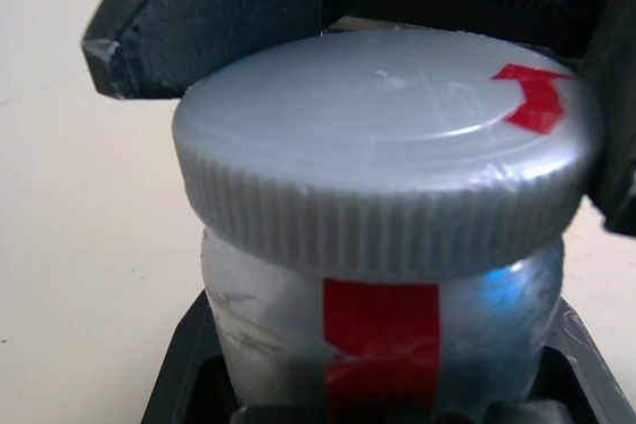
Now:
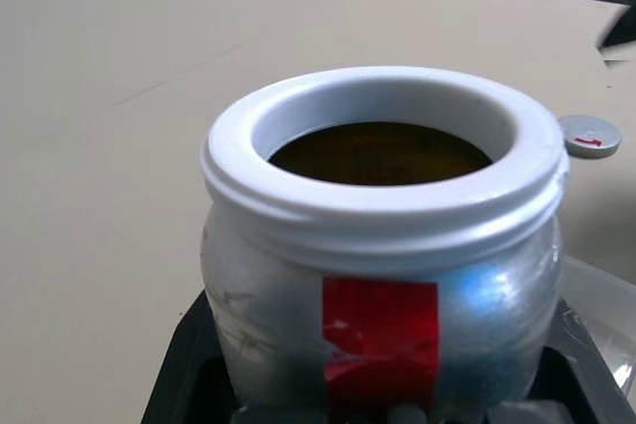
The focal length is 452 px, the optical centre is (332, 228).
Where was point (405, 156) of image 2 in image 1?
moved
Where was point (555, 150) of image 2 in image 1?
moved
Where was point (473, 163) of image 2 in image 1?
moved
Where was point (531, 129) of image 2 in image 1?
moved
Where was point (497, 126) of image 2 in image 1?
moved
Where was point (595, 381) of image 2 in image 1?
on the gripper
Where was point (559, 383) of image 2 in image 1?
on the gripper
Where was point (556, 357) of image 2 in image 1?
on the gripper
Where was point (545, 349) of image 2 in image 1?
on the gripper
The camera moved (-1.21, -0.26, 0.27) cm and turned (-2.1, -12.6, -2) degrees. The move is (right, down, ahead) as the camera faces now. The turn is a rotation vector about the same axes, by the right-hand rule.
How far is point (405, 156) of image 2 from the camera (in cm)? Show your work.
In image 1: it moved, so can't triangulate
Depth ≈ 9.1 cm
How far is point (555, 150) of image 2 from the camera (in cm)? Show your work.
In image 1: it moved, so can't triangulate
Depth ≈ 6.5 cm
